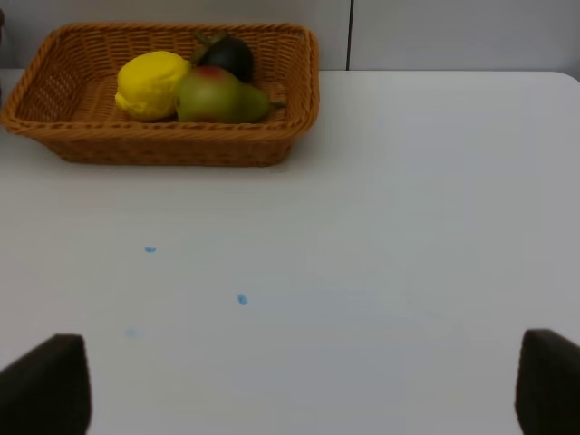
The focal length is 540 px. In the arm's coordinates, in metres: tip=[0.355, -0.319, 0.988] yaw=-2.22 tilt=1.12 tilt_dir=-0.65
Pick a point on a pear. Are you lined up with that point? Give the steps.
Pear: at (218, 95)
Where the gripper would land, going straight down: below the image
Offset right in the image ≈ -0.067 m
Offset up in the image ≈ 0.368 m
Image right, in the arm's axes = (cos(yaw), sin(yaw)) = (cos(-2.22), sin(-2.22)) = (-0.605, -0.797)
Image up, in the arm's axes = (-sin(yaw), cos(yaw)) = (0.797, -0.605)
Move = offset right × image right + offset up × image up = -0.067 × (-0.605, -0.797) + 0.368 × (0.797, -0.605) = (0.334, -0.169) m
Target = tip + move = (0.355, -0.319) + (0.334, -0.169) = (0.689, -0.488) m
Length of the move = √(0.334² + (-0.169)²) = 0.374 m
Lined up (within 0.02 m)? 0.374 ≥ 0.02, so no
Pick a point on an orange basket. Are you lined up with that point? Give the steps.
Orange basket: at (162, 145)
Where the gripper would land, going straight down: below the image
Offset right in the image ≈ -0.122 m
Offset up in the image ≈ 0.341 m
Image right, in the arm's axes = (cos(yaw), sin(yaw)) = (cos(-2.22), sin(-2.22)) = (-0.605, -0.797)
Image up, in the arm's axes = (-sin(yaw), cos(yaw)) = (0.797, -0.605)
Move = offset right × image right + offset up × image up = -0.122 × (-0.605, -0.797) + 0.341 × (0.797, -0.605) = (0.346, -0.109) m
Target = tip + move = (0.355, -0.319) + (0.346, -0.109) = (0.701, -0.428) m
Length of the move = √(0.346² + (-0.109)²) = 0.363 m
Lined up (within 0.02 m)? 0.363 ≥ 0.02, so no
